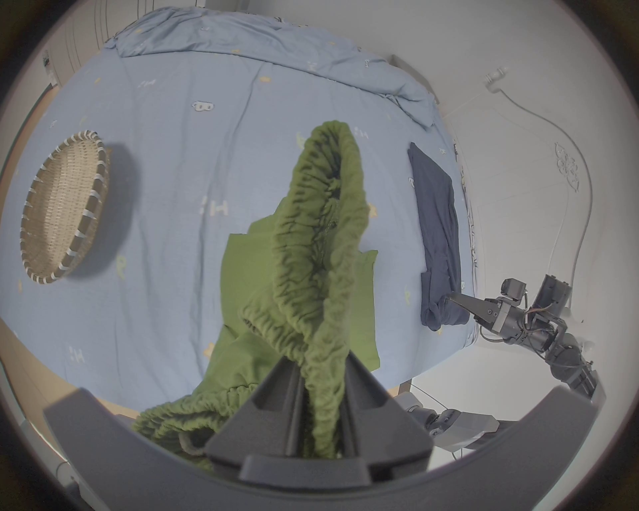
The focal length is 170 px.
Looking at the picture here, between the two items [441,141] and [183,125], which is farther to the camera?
[441,141]

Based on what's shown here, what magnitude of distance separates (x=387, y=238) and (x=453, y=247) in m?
0.333

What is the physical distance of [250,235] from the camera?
27.2 cm

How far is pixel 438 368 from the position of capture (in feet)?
1.525

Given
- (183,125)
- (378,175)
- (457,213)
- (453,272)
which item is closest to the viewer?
(183,125)

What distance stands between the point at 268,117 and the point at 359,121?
0.275 metres

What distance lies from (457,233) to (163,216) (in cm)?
86.0

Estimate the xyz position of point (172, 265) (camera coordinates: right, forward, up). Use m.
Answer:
(-0.234, 0.221, -0.016)

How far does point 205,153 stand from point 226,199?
106mm

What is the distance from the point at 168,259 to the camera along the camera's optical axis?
0.718 ft

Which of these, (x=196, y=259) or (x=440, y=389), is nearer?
(x=196, y=259)

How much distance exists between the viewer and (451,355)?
502mm

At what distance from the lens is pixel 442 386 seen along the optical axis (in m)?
0.443

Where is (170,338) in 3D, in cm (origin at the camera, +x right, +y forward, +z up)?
(-24.0, 20.3, -13.3)

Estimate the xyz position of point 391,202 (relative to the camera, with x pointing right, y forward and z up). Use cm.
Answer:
(19.0, 43.0, 14.3)

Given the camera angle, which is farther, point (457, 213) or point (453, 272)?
point (457, 213)

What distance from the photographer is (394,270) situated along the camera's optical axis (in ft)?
1.326

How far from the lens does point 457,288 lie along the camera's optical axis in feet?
1.704

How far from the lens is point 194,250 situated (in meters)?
0.239

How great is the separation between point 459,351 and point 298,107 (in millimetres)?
1008

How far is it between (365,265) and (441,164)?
0.675m

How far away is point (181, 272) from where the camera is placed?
0.226m

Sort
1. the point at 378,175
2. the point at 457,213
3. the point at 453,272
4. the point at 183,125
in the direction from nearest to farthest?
the point at 183,125
the point at 378,175
the point at 453,272
the point at 457,213
